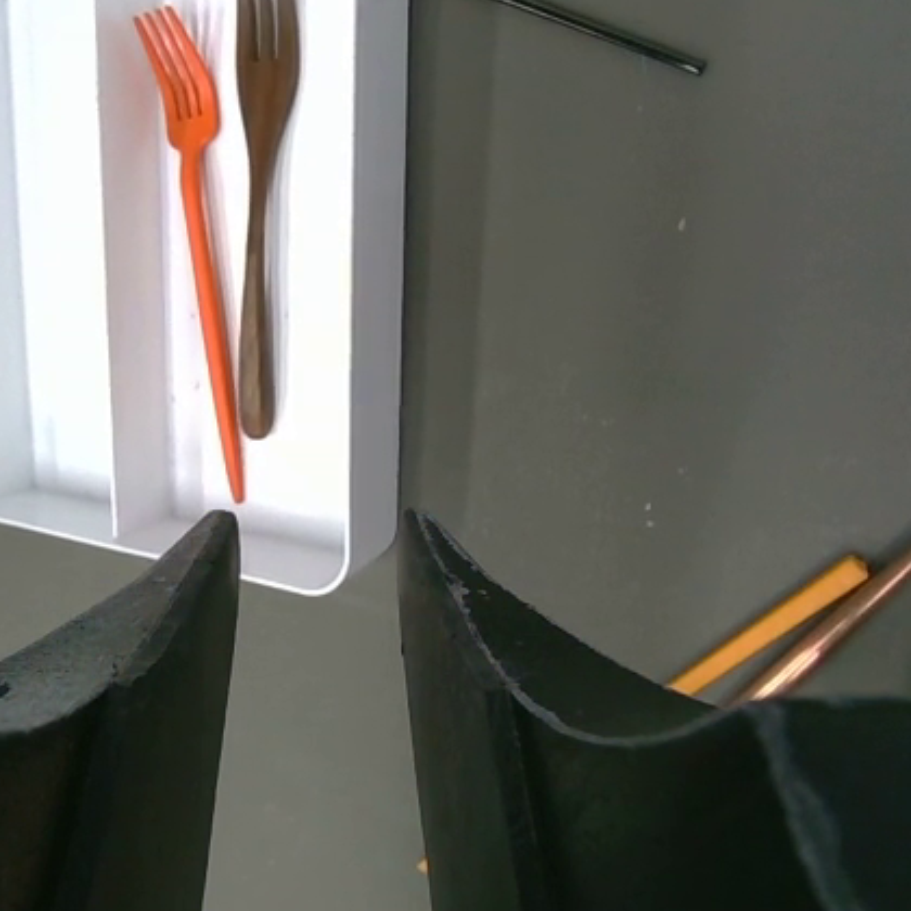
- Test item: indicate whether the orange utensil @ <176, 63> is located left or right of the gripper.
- left
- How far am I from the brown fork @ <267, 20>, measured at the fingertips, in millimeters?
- ~207 mm
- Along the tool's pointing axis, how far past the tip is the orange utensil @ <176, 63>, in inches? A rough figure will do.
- ~8 in
